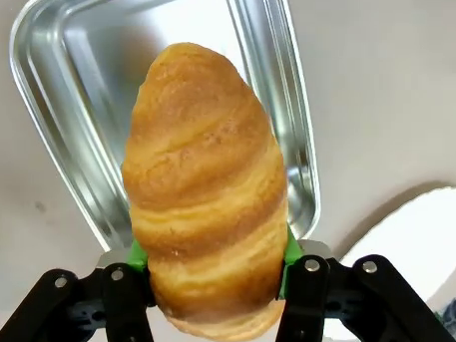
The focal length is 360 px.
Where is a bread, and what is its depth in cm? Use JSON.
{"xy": [206, 172], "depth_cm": 9.8}
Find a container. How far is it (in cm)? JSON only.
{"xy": [267, 12], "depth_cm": 16.6}
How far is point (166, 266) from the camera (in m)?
0.10
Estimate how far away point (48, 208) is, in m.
0.24
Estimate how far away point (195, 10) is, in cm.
20.0
